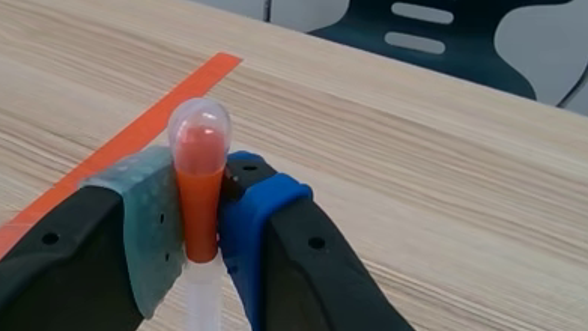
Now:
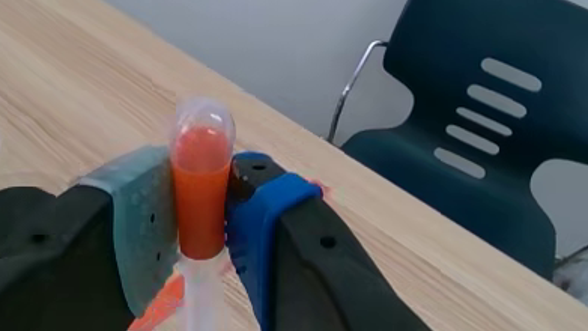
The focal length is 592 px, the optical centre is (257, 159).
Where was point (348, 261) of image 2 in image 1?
on the gripper
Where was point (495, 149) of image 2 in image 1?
[449, 17]
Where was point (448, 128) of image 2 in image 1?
[394, 7]
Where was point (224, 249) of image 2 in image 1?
on the gripper
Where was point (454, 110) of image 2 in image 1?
out of view
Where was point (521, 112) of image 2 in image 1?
out of view
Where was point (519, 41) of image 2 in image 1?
out of view
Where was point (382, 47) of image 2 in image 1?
out of view
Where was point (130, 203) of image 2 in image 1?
on the gripper
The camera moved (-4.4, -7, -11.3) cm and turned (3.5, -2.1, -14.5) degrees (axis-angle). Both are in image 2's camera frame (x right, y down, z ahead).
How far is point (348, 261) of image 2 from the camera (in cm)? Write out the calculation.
In image 1: it moves with the camera, so can't triangulate
Estimated depth: about 8.0 cm
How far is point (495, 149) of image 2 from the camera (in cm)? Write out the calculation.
In image 1: (449, 17)
Lens distortion: small
With the camera's turn undone = (449, 17) rotated by (-3.5, 2.1, 14.5) degrees = (496, 108)
Disparity in y = 108 - 149 = -41 px
Pixels from centre = 108 - 159 = -51 px
Depth = (focal length * move down - pixels from centre * move ahead) / disparity = (592 * (-7) - (-51) * (-11.3)) / (-41) = (-4144 - 576.3) / (-41) = -4720.3 / (-41) = 115.1 cm
